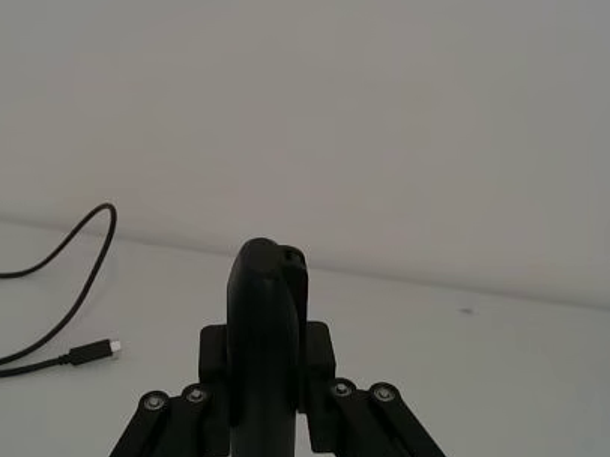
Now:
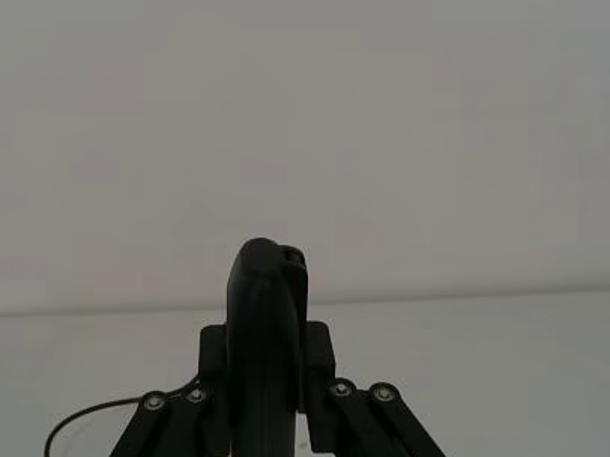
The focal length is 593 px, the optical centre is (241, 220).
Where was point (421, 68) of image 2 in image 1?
[324, 24]
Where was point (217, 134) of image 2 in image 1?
[108, 33]
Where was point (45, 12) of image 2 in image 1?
out of view
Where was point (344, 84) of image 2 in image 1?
[249, 19]
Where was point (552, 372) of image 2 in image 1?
[367, 332]
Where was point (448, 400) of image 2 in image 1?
hidden
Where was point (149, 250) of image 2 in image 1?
[0, 141]
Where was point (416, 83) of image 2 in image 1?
[316, 38]
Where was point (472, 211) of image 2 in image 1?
[332, 179]
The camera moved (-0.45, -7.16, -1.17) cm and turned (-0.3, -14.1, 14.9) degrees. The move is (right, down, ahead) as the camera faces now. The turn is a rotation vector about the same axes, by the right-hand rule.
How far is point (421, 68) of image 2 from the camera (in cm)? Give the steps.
In image 1: (324, 24)
Lens distortion: small
Corrected for the turn = (324, 24) rotated by (0.3, 14.1, -14.9) degrees = (421, -26)
Shift in y = -26 - 68 = -94 px
Pixels from centre = -26 - 220 = -246 px
Depth = (focal length · move down - pixels from centre · move ahead) / shift = (593 · (-7.16) - (-246) · (-1.17)) / (-94) = (-4245.88 - 287.82) / (-94) = -4533.7 / (-94) = 48.2 cm
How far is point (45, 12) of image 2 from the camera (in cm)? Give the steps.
In image 1: out of view, so can't triangulate
Estimated depth ≈ 54.0 cm
